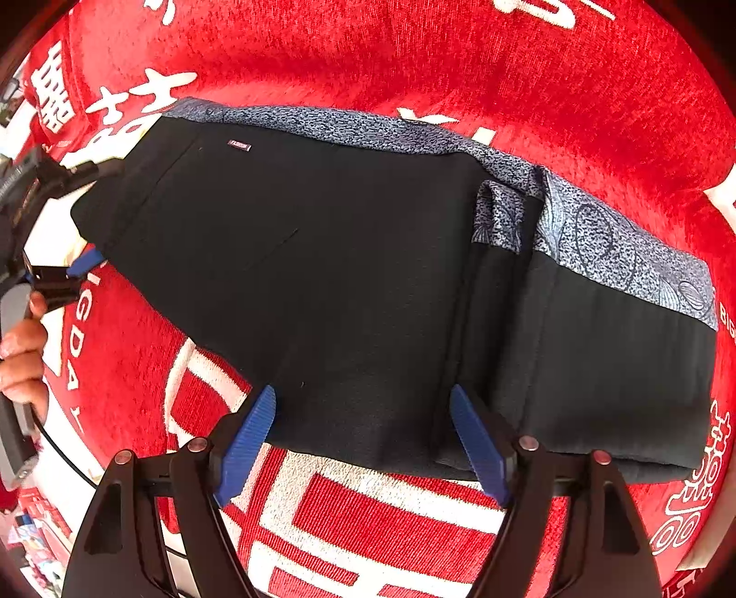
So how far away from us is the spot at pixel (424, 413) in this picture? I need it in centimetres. approx. 11.8 cm
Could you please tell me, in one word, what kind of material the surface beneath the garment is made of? Fabric
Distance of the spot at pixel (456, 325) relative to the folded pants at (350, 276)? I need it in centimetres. approx. 5.9 cm
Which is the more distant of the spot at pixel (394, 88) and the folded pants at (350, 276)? the spot at pixel (394, 88)
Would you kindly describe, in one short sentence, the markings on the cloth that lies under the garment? It has large, pale Chinese-style characters and some lettering on it.
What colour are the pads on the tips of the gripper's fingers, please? They are blue.
